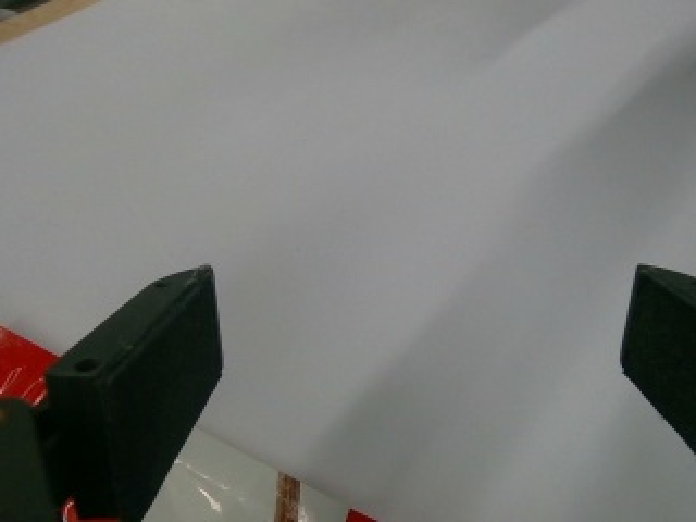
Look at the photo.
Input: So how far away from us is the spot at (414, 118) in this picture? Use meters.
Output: About 0.234m from the camera.
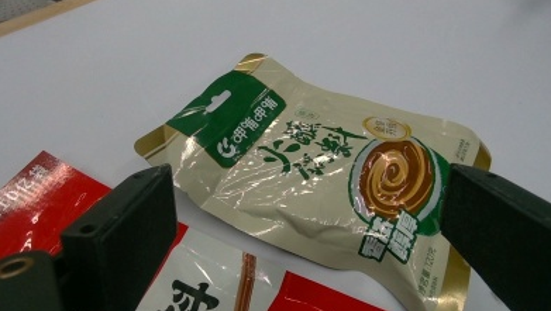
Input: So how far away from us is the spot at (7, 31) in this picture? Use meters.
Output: About 0.352m from the camera.
